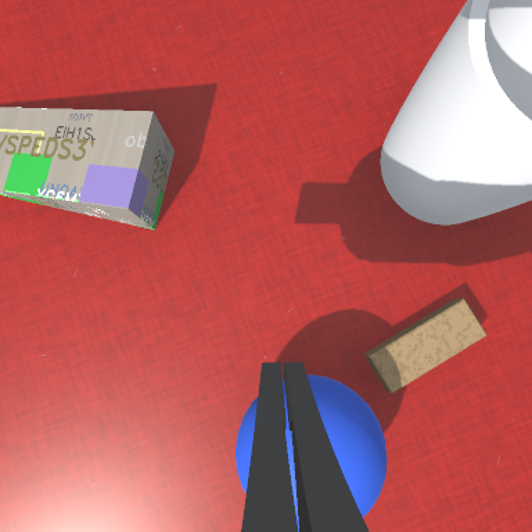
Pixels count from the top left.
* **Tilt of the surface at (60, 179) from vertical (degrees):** 66 degrees
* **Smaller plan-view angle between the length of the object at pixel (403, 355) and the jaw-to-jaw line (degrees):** 31 degrees
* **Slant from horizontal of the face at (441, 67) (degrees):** 89 degrees
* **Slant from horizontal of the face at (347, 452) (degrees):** 24 degrees
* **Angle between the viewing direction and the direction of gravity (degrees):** 6 degrees
